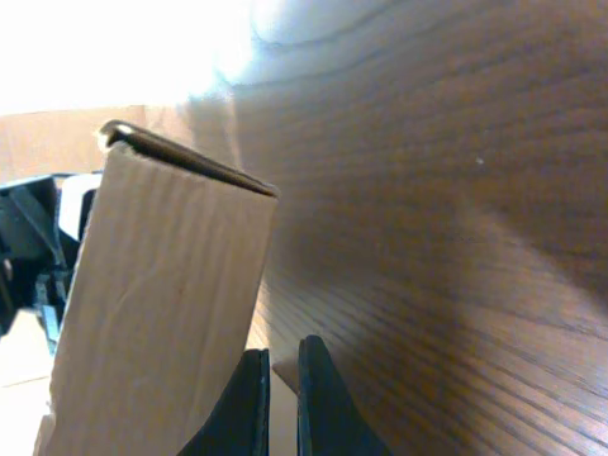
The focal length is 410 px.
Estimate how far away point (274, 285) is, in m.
0.262
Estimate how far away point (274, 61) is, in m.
0.199
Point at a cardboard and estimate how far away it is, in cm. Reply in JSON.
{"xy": [169, 266], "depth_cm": 8.9}
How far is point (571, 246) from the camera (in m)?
0.079
